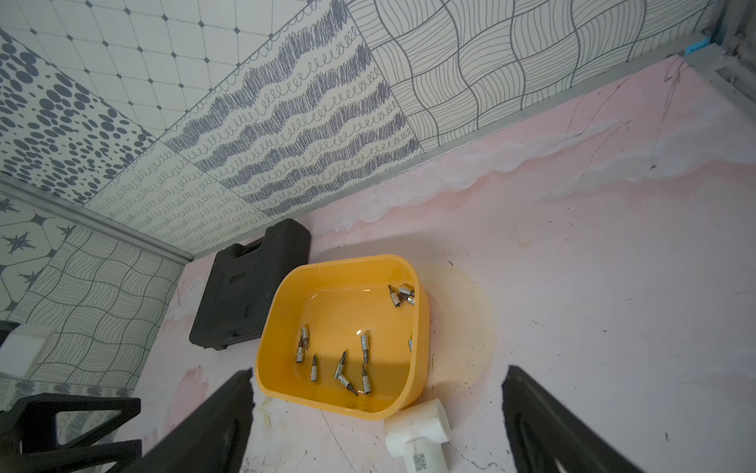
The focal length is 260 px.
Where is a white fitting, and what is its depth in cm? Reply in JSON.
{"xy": [415, 431], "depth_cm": 25.5}
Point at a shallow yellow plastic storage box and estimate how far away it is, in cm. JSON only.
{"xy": [334, 296], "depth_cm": 42.8}
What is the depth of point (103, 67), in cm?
38.6
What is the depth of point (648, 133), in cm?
29.9
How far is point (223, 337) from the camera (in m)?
0.454
